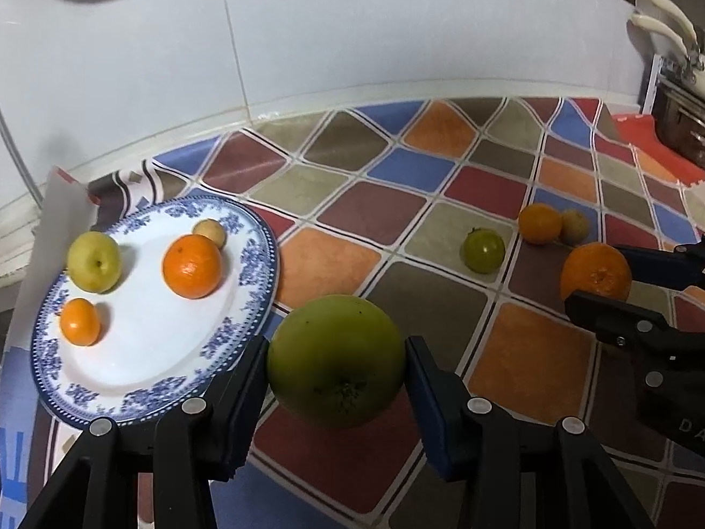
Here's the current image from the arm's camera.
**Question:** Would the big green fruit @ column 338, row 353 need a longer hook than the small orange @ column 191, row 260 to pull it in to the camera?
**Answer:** No.

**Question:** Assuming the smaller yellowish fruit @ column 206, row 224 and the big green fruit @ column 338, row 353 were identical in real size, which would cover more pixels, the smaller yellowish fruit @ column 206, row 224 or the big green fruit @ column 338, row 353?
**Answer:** The big green fruit.

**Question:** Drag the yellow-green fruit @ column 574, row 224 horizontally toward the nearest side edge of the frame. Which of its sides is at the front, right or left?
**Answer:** Right.

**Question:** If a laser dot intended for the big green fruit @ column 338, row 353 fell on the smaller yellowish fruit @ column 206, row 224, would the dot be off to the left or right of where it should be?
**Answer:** Left.

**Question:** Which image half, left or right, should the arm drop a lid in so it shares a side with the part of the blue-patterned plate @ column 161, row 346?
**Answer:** Left.

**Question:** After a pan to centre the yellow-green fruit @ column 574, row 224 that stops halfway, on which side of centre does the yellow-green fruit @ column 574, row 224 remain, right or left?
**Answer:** Right.

